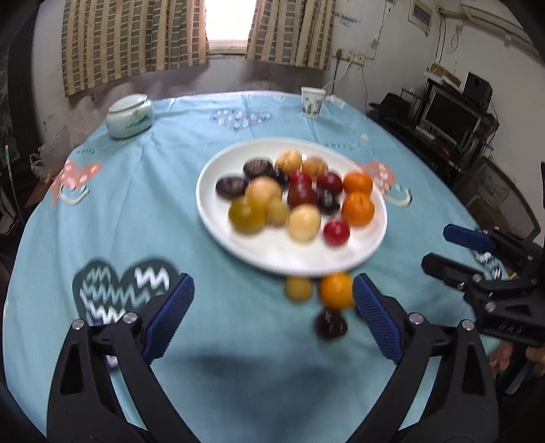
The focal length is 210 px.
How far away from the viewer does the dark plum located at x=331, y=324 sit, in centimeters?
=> around 16.2 centimeters
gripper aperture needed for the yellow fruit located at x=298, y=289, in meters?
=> around 0.026 meters
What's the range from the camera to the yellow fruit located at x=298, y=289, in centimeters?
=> around 18.4 centimeters
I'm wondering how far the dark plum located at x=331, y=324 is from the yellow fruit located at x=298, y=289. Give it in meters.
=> around 0.045 meters
